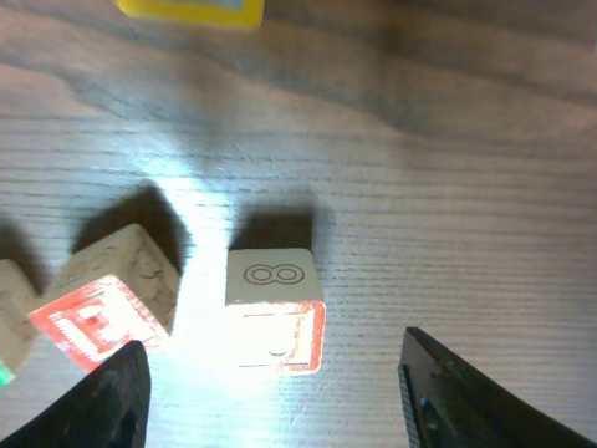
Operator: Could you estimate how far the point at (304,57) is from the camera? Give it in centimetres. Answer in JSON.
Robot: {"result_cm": 11.6}
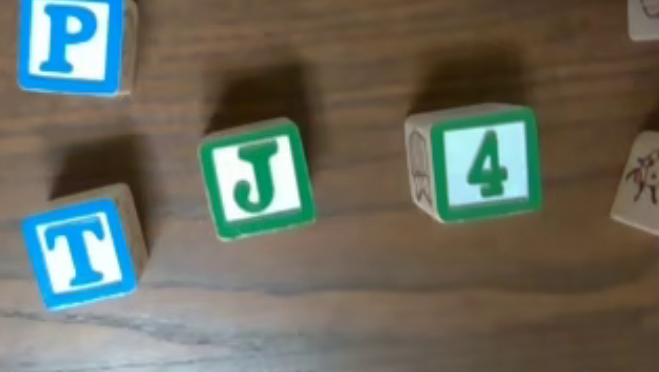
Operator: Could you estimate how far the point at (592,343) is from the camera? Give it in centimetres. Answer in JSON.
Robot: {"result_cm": 25.4}
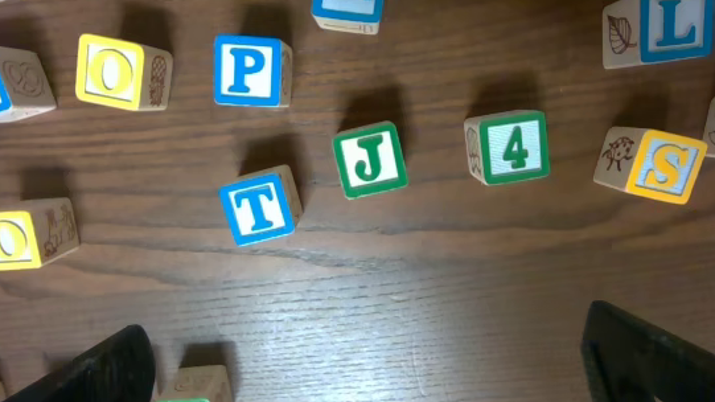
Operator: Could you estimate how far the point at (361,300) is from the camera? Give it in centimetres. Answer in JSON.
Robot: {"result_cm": 24.4}
